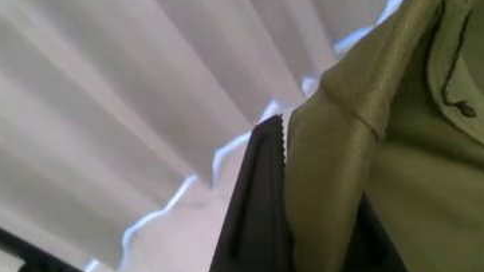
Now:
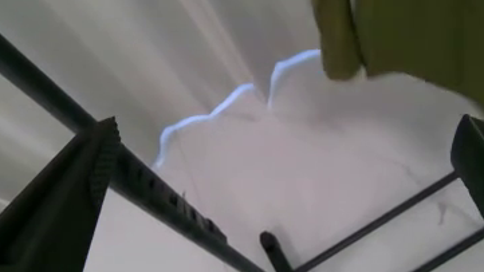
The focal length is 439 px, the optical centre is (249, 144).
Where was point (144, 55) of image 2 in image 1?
[91, 169]
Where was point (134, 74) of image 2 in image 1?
[86, 187]
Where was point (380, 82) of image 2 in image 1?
hidden
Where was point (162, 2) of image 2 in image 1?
[98, 121]
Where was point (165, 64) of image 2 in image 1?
[112, 174]
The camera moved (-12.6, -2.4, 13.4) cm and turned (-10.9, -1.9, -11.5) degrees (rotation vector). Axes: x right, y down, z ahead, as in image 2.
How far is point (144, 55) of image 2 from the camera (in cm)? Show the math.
In image 1: (91, 169)
Lens distortion: small
Corrected for the turn = (91, 169) rotated by (10.9, 1.9, 11.5) degrees = (112, 55)
Shift in x = 112 - 144 = -32 px
Pixels from centre = 112 - 249 = -137 px
Depth = (focal length · move right - pixels from centre · move ahead) / shift = (439 · (-12.6) - (-137) · 13.4) / (-32) = (-5531.4 - (-1835.8)) / (-32) = -3695.6 / (-32) = 115.5 cm
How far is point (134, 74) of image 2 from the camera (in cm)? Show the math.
In image 1: (86, 187)
Lens distortion: small
Corrected for the turn = (86, 187) rotated by (10.9, 1.9, 11.5) degrees = (104, 72)
Shift in x = 104 - 134 = -30 px
Pixels from centre = 104 - 249 = -145 px
Depth = (focal length · move right - pixels from centre · move ahead) / shift = (439 · (-12.6) - (-145) · 13.4) / (-30) = (-5531.4 - (-1943)) / (-30) = -3588.4 / (-30) = 119.6 cm
